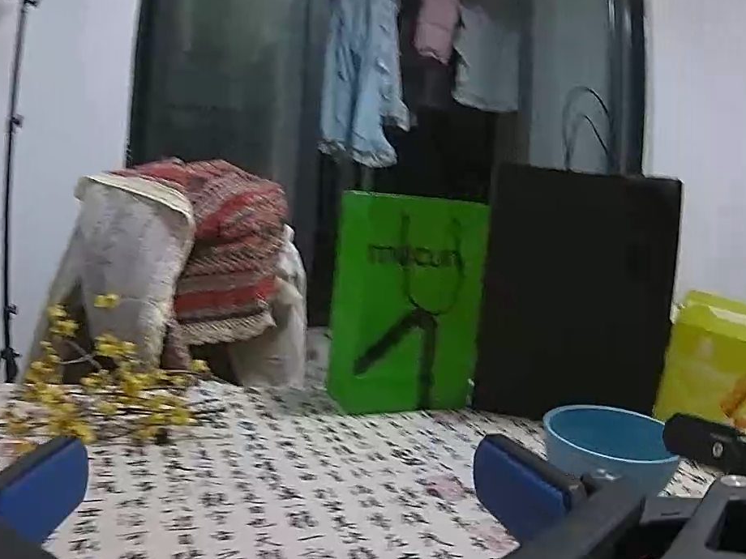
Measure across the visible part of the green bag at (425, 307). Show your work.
Real size ≈ 19.6 cm
Edges: (332, 299), (478, 313)
Apparent size = √((478 - 332)² + (313 - 299)²) = 147 px
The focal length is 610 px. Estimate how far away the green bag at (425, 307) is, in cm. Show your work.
Distance from the camera = focal length × real size / apparent size = 610 × 19.6 / 147 = 81.3 cm
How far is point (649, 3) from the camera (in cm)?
245.9
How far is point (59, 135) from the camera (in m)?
1.90
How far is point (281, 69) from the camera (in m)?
2.23
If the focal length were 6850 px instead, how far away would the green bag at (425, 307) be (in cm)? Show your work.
Distance from the camera = focal length × real size / apparent size = 6850 × 19.6 / 147 = 913.3 cm
